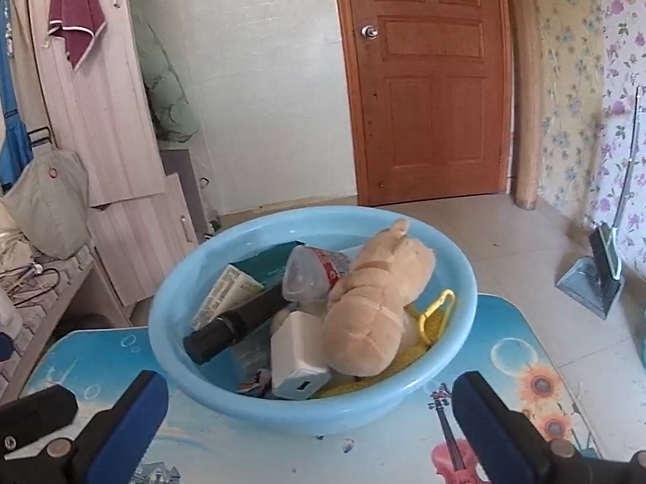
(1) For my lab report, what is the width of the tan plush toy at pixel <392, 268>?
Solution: Approx. 4.2 centimetres
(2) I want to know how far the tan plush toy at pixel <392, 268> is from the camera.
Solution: Approx. 20.5 centimetres
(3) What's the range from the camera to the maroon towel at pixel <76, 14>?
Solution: Approx. 55.3 centimetres
